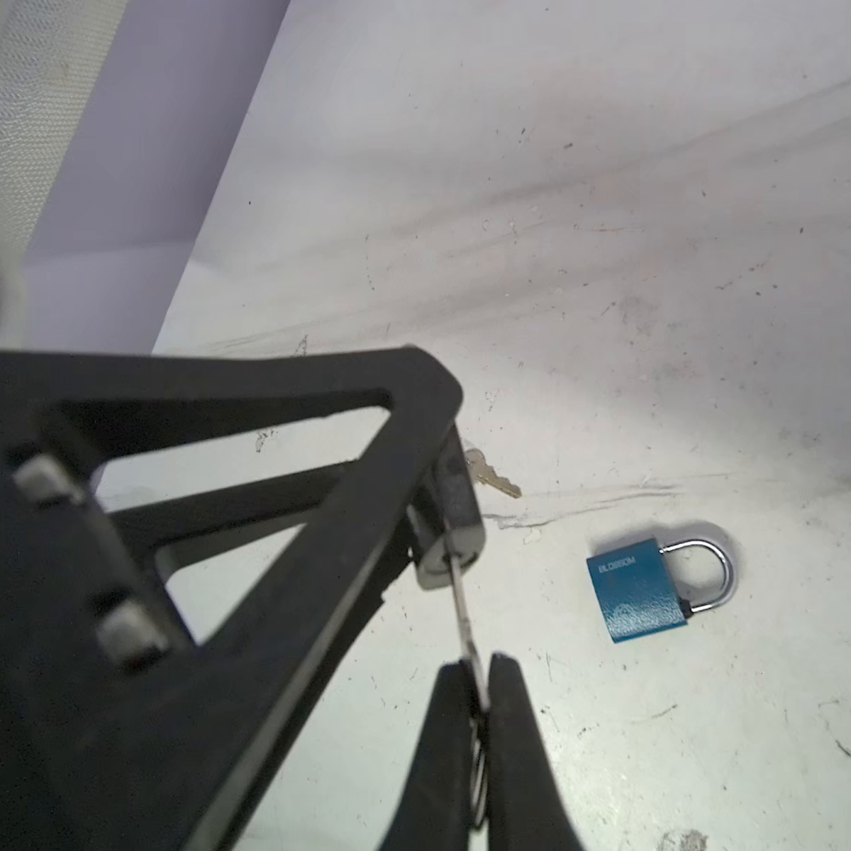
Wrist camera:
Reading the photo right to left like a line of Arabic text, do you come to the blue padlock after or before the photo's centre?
before

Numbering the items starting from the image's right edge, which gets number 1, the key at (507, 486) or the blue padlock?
the blue padlock

